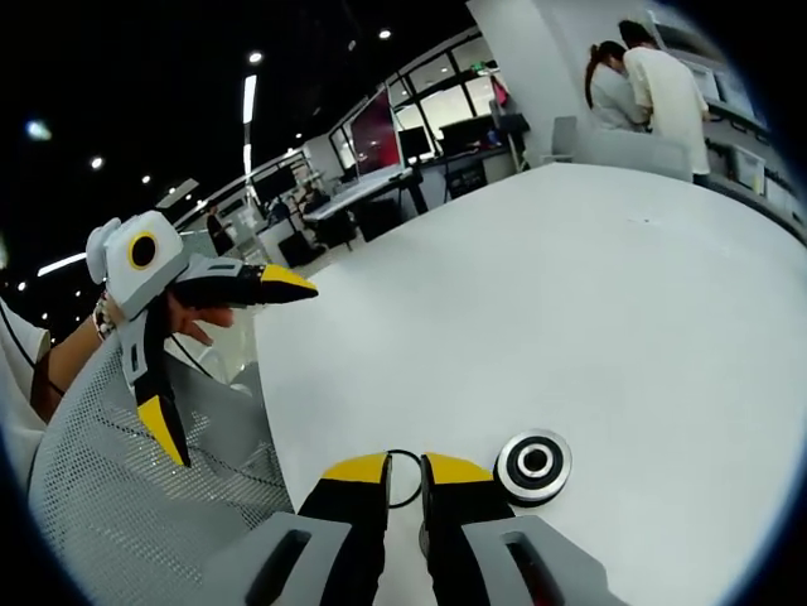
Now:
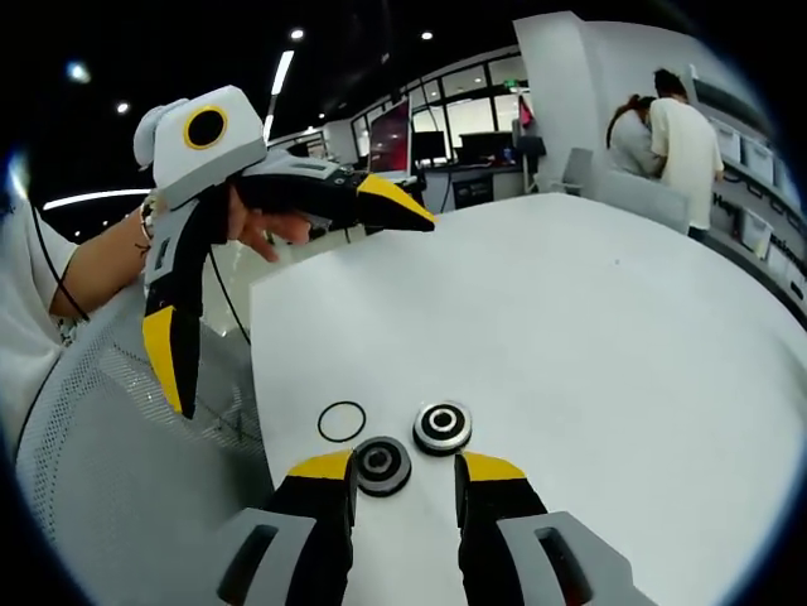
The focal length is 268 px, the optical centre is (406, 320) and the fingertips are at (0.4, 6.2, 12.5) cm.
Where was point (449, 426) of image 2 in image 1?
[544, 468]
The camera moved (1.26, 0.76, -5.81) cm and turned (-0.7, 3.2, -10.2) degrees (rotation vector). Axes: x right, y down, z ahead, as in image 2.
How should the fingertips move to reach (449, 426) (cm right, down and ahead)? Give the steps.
Match in image 1: (544, 468)
Lens distortion: too large to triangulate
Depth by eye ≈ 17.6 cm
Right of the camera ≈ 3.0 cm
Down from the camera ≈ 7.4 cm
From the fingertips = (right, down, depth) - fingertips = (3.0, 7.4, 17.6) - (0.4, 6.2, 12.5) = (2.6, 1.2, 5.1) cm
Would closing now pinch that exact spot? no
